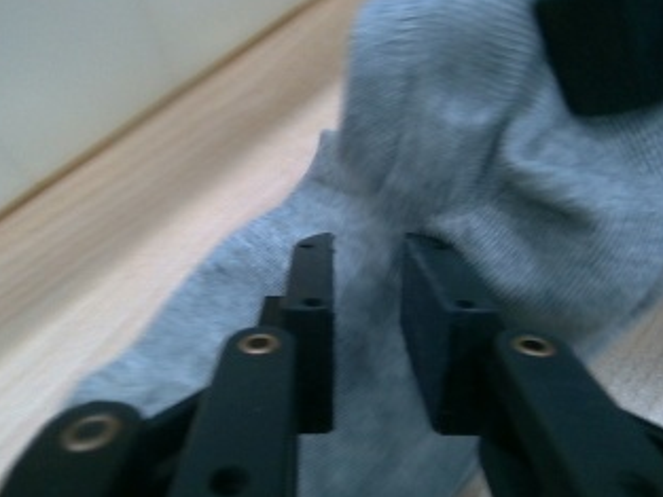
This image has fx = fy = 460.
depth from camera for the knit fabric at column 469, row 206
About 8.1 cm.

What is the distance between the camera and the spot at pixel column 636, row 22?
Roughly 6.3 cm.

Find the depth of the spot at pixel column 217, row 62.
Depth: 16.9 cm.

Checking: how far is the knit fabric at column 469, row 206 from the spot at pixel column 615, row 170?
Close to 2.3 cm.

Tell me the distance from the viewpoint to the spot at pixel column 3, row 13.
11.0 cm.

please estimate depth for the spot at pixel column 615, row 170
I'd say 7.1 cm.

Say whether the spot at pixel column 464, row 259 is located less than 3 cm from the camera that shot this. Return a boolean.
false

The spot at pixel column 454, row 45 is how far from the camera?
I'd estimate 7.1 cm.

